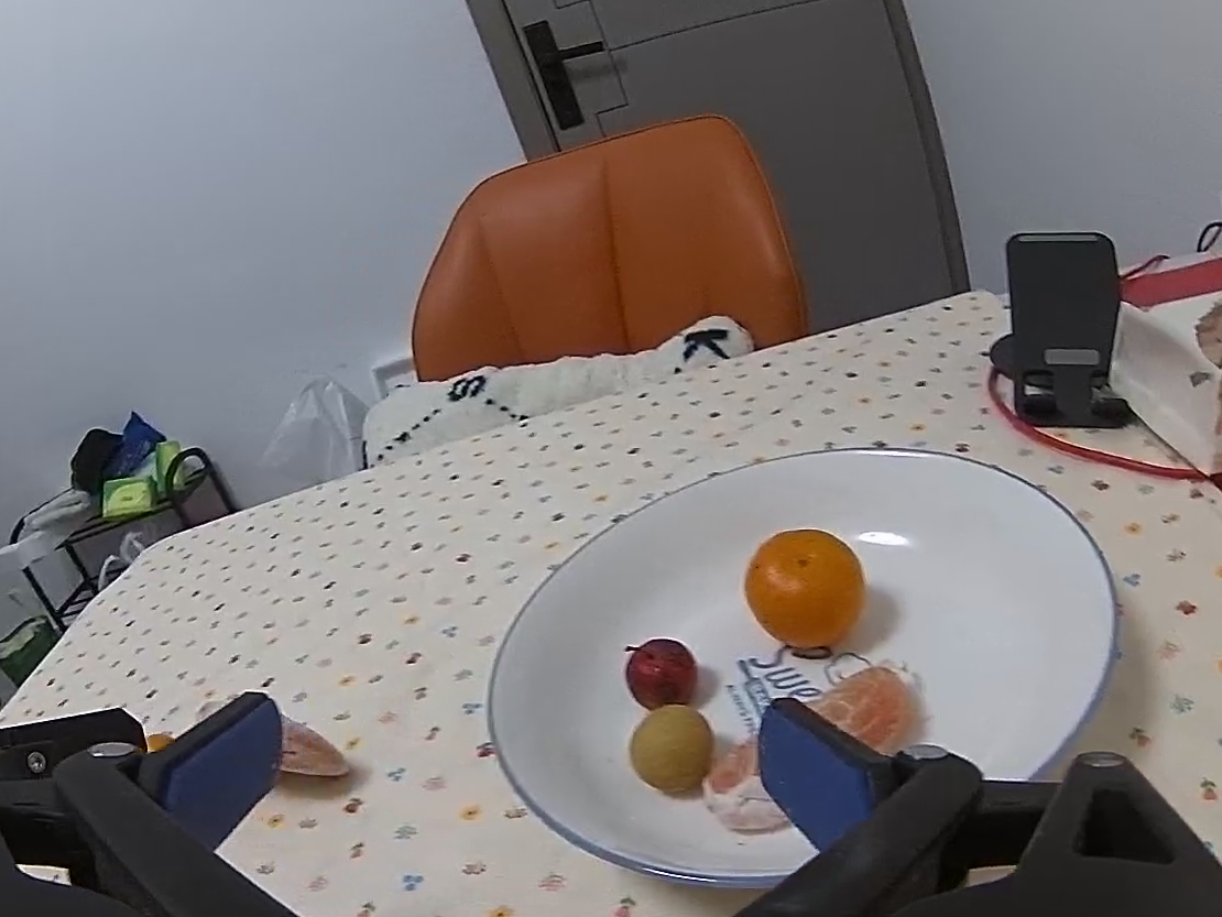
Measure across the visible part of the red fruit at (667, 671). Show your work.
Actual span ≈ 2.5 cm
Edge pixels: (626, 678), (698, 667)
Span in the image = √((698 - 626)² + (678 - 667)²) = 73 px
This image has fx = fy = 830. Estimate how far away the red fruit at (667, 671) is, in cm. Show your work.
Depth = focal length × actual span / span in the image = 830 × 2.5 / 73 = 28.4 cm
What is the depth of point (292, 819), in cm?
30.4
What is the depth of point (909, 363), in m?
0.458
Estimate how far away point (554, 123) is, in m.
1.591
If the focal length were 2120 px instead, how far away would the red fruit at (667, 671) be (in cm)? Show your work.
Depth = focal length × actual span / span in the image = 2120 × 2.5 / 73 = 72.6 cm
